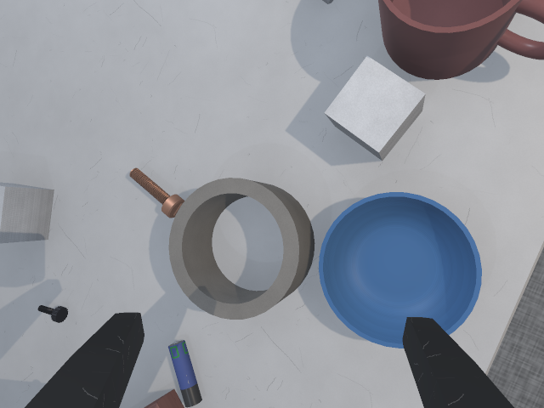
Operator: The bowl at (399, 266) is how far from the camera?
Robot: It's about 28.5 cm away.
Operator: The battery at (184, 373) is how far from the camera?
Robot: It's about 32.6 cm away.
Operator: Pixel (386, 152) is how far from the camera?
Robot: It's about 28.0 cm away.
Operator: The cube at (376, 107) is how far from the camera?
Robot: It's about 25.3 cm away.
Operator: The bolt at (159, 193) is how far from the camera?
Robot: It's about 33.6 cm away.
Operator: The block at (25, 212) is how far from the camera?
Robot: It's about 36.1 cm away.
